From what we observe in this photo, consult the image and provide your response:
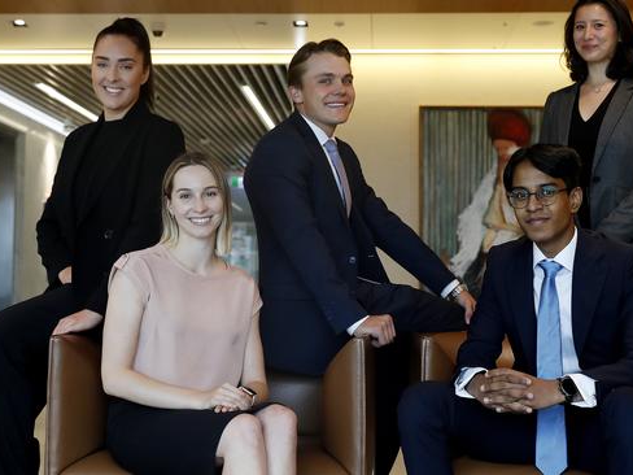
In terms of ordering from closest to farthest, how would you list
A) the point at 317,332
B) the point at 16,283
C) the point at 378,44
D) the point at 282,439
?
the point at 282,439
the point at 317,332
the point at 378,44
the point at 16,283

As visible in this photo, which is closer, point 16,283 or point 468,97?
point 468,97

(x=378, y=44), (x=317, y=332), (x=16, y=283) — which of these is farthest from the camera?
(x=16, y=283)

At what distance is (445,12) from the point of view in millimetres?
7009

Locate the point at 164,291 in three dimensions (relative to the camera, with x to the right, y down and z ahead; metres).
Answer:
(-0.44, 0.16, 2.63)

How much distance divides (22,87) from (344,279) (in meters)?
7.78

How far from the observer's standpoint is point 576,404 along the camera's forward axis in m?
2.40

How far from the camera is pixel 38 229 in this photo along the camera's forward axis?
3211mm

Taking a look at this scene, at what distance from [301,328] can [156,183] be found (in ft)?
2.28

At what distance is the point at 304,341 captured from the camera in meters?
3.01

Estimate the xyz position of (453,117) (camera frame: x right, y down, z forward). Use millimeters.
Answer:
(1230, -1078, 8069)

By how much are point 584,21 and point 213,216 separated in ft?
4.84

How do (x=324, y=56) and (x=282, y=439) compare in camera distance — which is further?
(x=324, y=56)

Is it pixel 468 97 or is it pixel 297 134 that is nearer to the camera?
pixel 297 134

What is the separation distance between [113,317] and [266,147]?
85 centimetres

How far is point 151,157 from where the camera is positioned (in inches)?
122

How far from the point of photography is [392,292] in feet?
10.3

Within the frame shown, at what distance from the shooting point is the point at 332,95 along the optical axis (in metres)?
3.14

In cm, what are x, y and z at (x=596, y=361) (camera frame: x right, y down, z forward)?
(81, 36, 259)

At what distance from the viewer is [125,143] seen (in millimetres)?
3102

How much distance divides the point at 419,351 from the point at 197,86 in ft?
23.1

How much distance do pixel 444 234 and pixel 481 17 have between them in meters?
1.91

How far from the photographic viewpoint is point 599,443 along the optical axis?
244 centimetres
